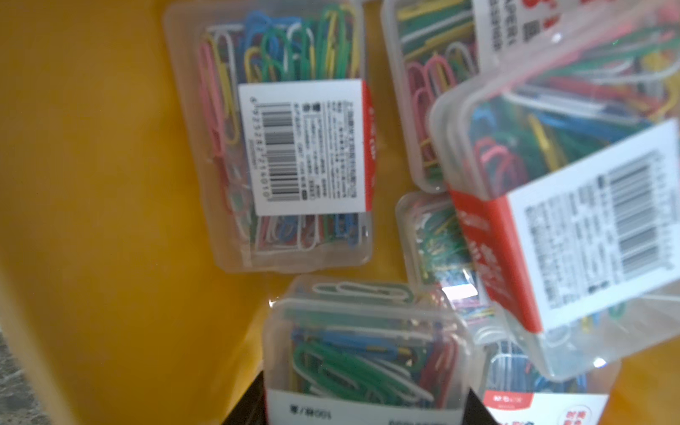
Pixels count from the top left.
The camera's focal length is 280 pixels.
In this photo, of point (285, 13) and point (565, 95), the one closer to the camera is point (565, 95).
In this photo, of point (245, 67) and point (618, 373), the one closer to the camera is point (245, 67).
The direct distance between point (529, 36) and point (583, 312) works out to 6.1 cm.
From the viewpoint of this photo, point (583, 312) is 5.8 cm away.
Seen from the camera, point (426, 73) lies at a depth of 7.3 cm.
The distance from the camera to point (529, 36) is 6.7 cm.
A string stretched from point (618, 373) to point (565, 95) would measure 10.7 cm.
